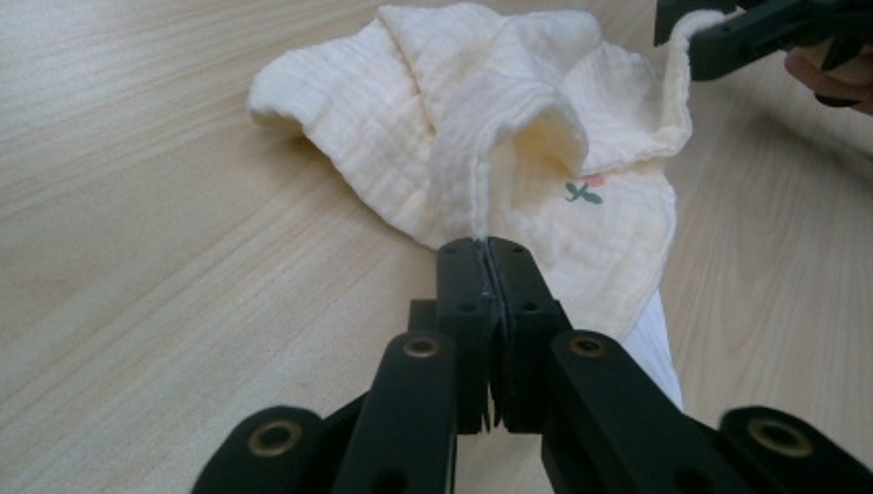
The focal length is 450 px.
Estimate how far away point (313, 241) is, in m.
0.14
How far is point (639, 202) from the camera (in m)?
0.17
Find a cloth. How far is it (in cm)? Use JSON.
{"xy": [495, 126], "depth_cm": 11.6}
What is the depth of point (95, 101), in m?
0.15
